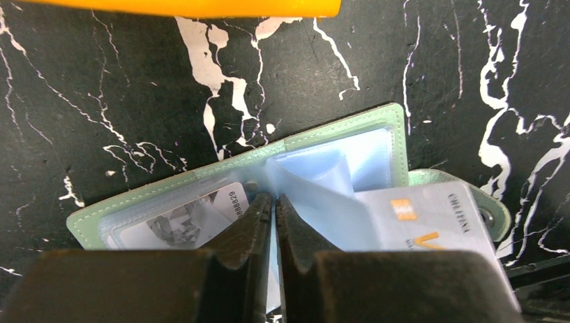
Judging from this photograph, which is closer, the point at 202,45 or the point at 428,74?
the point at 202,45

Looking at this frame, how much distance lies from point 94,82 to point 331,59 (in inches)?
3.69

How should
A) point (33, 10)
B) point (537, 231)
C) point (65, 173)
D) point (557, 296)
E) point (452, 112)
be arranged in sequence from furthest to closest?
point (557, 296), point (537, 231), point (452, 112), point (65, 173), point (33, 10)

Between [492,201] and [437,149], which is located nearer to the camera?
[492,201]

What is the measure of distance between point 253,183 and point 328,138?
0.040 metres

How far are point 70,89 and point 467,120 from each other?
0.595ft

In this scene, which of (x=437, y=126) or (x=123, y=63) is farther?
(x=437, y=126)

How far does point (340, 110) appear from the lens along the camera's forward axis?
0.139m

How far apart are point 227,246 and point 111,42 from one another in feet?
0.278

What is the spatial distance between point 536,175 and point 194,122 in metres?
0.204

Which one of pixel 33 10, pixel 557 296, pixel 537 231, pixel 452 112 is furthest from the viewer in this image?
pixel 557 296

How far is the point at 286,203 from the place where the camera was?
0.414 feet

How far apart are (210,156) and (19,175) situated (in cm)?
7.8

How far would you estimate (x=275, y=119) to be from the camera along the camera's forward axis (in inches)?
5.26

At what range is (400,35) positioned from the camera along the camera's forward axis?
0.425ft

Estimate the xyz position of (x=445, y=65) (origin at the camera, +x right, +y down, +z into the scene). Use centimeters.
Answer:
(7.4, -4.4, 14.0)

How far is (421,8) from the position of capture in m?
0.126

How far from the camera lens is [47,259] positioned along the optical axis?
0.107 ft

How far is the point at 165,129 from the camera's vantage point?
0.125m

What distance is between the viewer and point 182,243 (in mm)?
135

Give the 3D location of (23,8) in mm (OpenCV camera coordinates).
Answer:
(-86, -50, 96)

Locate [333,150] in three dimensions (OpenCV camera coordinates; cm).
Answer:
(2.2, -0.5, 14.0)

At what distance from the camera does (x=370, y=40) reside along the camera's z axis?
12.7cm
